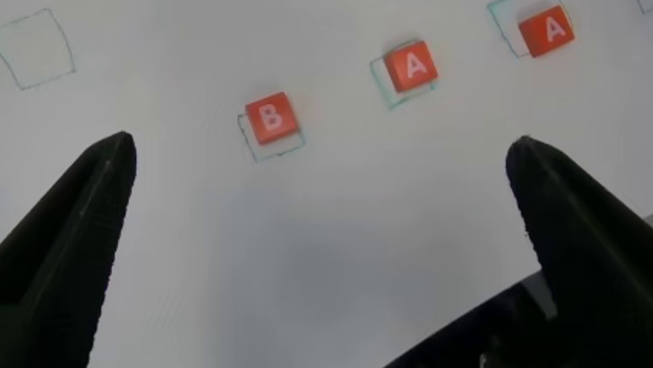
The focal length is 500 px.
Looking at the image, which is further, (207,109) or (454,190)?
(454,190)

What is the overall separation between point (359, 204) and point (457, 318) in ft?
0.384

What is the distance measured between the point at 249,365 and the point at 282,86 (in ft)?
0.684

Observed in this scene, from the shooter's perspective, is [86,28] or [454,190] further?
[454,190]

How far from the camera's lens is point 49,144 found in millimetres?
337

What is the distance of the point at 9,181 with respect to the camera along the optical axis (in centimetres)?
33.2

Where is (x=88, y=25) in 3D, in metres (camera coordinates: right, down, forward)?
(-0.173, -0.115, 0.341)

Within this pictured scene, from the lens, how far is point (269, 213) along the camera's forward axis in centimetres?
36.7

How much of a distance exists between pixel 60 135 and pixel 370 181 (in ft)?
0.755

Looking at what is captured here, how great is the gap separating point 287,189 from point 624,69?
293 millimetres

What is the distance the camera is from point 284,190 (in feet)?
1.212

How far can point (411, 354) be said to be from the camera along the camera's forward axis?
0.403 meters

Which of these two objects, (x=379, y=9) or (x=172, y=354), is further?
(x=379, y=9)

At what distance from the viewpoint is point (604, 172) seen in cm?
41.9

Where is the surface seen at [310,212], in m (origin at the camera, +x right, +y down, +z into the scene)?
(-0.013, 0.021, 0.373)

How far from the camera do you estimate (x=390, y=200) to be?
385 mm

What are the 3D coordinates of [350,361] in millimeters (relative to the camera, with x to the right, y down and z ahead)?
(17, 133, 379)

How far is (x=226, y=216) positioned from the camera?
0.361m

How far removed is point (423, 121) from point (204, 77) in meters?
0.170

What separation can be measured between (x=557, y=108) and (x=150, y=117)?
317 mm

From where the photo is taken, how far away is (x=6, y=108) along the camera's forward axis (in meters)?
0.331
